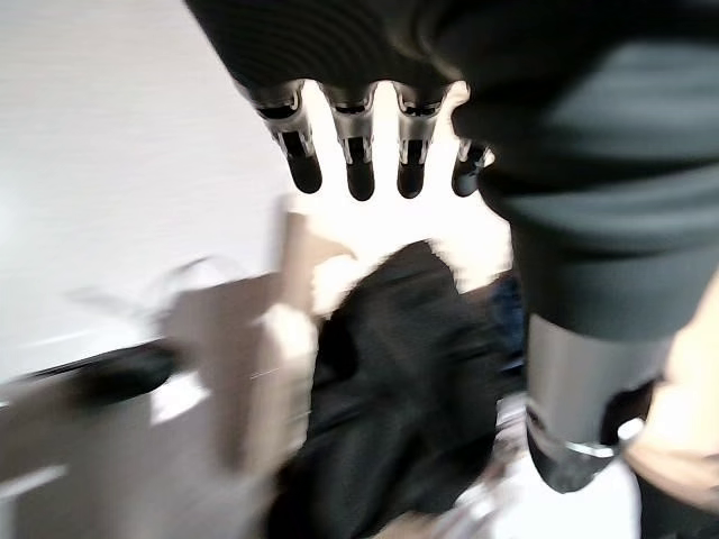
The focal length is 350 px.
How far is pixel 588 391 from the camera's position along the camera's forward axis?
8.0 centimetres

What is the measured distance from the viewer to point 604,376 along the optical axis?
3.00 inches

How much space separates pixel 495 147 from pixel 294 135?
0.312ft

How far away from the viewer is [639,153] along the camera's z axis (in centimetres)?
4.6

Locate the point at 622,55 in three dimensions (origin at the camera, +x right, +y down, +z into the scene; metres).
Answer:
(0.030, -0.027, 0.041)

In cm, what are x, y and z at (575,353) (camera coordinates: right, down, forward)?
(4.5, 1.3, 7.6)

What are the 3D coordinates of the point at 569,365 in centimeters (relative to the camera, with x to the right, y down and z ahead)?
(4.5, 1.7, 7.8)

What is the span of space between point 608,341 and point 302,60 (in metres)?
0.085

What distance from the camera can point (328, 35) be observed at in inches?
2.61

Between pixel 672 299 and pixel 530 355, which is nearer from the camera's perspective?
pixel 672 299

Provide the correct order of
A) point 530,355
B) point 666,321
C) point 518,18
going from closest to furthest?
point 518,18
point 666,321
point 530,355

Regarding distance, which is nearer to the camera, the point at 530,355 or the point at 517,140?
the point at 517,140

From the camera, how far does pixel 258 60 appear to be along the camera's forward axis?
75 mm

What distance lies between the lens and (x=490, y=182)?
0.063 meters

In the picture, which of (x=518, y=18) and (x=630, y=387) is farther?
(x=630, y=387)

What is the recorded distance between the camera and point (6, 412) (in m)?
0.277

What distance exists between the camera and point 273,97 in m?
0.095

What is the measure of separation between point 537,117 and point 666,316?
4.5cm

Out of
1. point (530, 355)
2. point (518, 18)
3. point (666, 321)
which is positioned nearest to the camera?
point (518, 18)

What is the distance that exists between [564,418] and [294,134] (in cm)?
12.7

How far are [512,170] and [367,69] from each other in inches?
1.52

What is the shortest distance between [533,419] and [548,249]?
5.6cm

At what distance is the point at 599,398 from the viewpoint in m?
0.081
